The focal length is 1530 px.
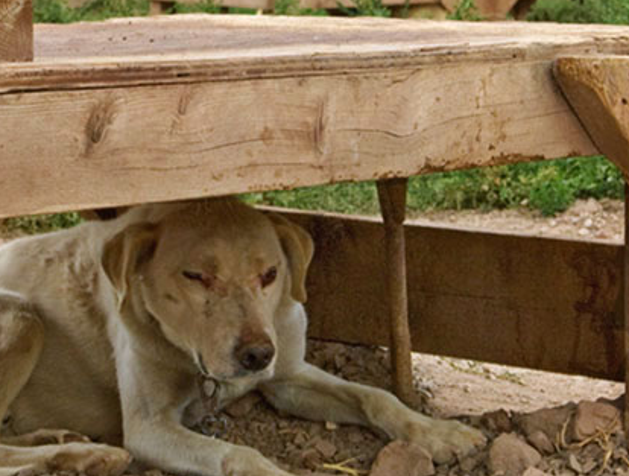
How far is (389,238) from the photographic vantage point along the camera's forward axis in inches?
175

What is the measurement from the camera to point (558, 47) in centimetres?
361

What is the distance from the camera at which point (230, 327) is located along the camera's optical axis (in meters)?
3.84

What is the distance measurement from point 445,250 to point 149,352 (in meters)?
1.03

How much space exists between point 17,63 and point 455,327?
2.18 meters

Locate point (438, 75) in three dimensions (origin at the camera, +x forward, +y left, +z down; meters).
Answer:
(3.34, -0.27, -0.36)

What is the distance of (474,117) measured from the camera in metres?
3.43

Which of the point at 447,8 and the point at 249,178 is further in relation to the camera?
the point at 447,8

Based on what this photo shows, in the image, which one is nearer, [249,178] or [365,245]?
[249,178]

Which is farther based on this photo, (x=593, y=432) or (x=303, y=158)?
(x=593, y=432)

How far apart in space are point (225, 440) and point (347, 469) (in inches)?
16.8

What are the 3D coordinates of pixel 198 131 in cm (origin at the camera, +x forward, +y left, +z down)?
(293, 22, -20)

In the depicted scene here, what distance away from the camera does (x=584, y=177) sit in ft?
26.8

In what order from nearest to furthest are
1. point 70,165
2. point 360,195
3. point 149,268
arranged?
point 70,165
point 149,268
point 360,195

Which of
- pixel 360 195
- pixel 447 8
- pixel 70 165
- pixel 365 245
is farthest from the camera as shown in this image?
pixel 447 8

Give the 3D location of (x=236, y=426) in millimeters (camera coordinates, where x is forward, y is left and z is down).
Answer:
(4543, 231, 557)

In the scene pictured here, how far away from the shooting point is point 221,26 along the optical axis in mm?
4593

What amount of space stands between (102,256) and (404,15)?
6711mm

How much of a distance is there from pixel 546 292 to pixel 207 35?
1260 mm

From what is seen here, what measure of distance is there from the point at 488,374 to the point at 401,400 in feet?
2.47

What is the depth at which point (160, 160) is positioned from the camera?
2883mm

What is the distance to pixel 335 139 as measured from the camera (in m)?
3.16

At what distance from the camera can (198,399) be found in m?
4.38
